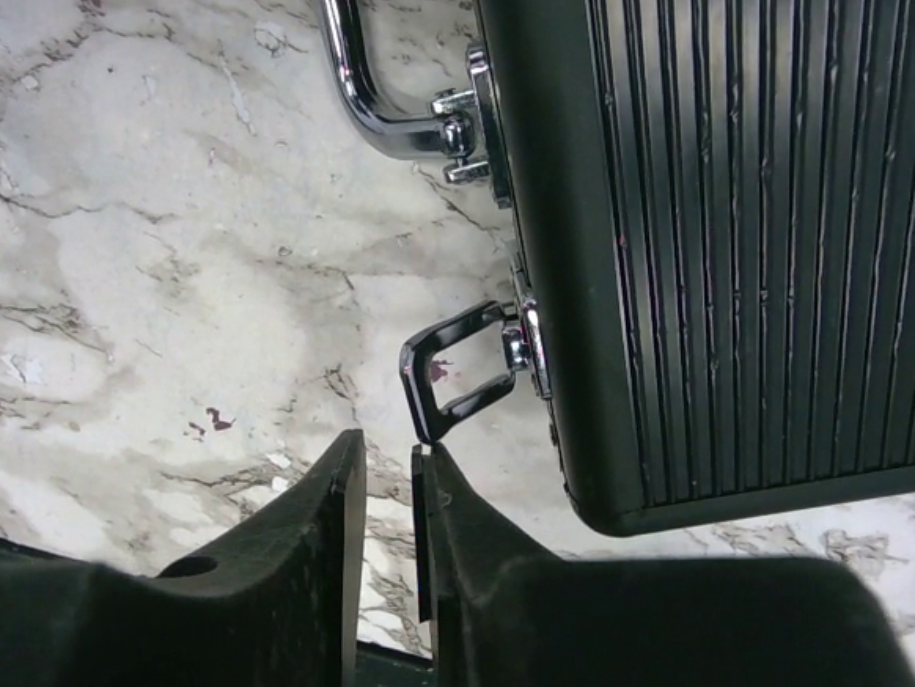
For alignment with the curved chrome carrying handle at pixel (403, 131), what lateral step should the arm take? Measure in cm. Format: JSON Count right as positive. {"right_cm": 0.3}
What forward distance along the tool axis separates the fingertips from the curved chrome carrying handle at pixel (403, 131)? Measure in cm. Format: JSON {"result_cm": 5.8}
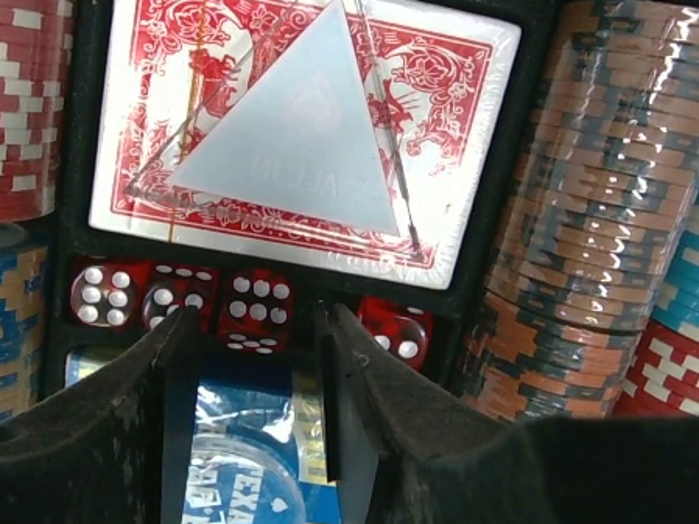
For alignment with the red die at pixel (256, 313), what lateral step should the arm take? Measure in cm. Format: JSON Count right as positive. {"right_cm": -0.1}
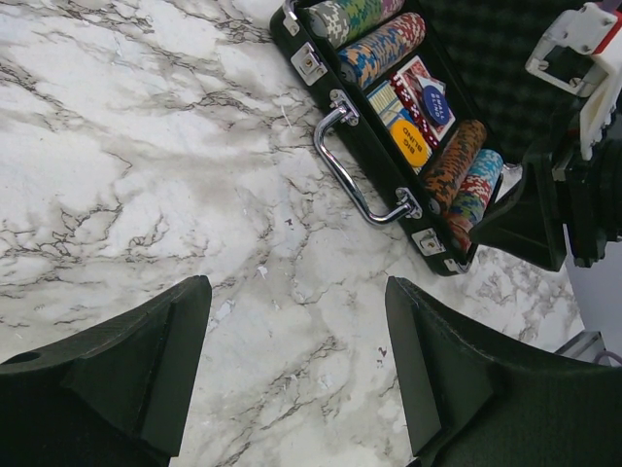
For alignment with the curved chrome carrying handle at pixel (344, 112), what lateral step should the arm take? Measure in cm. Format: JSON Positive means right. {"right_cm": 3.3}
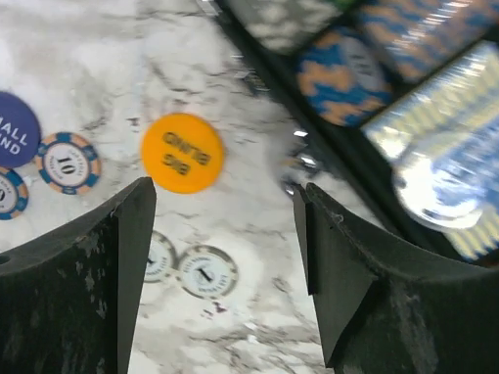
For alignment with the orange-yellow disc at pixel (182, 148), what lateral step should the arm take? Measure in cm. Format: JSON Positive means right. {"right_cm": -2.7}
